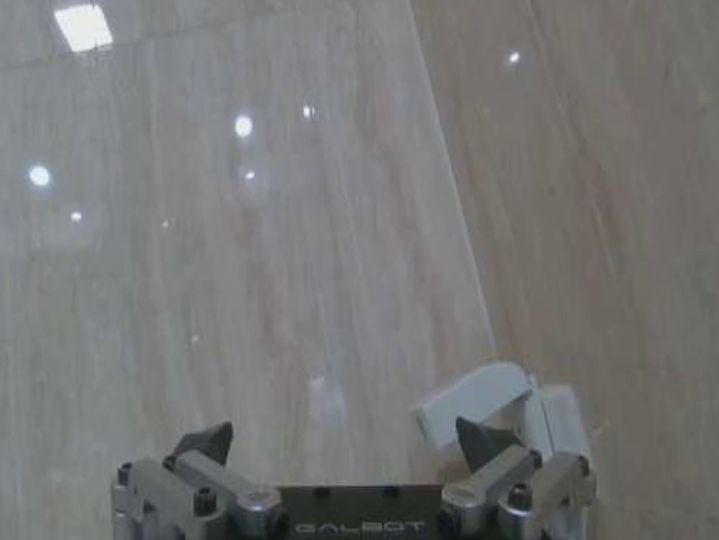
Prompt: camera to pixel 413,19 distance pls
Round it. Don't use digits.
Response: seventy-four centimetres

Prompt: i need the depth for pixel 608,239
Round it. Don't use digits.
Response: forty-three centimetres

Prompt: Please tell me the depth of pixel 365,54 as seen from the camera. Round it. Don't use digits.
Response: seventy-two centimetres

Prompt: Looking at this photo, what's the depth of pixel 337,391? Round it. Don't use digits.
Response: fifty-nine centimetres

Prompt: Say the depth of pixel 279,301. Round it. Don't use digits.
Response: sixty-one centimetres

